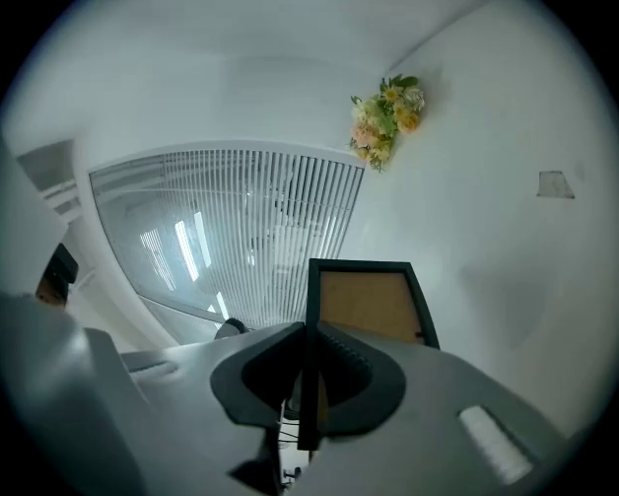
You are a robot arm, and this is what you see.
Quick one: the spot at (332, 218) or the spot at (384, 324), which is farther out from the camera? The spot at (332, 218).
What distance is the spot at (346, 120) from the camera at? Approx. 0.360 metres.
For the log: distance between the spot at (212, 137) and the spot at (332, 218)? Approx. 0.524 metres.
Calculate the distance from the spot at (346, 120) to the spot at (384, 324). Approx. 0.516 metres.
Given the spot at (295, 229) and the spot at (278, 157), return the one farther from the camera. The spot at (295, 229).
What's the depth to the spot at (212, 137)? Approx. 0.390 metres.
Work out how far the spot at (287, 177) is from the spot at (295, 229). Approx. 0.195 metres.
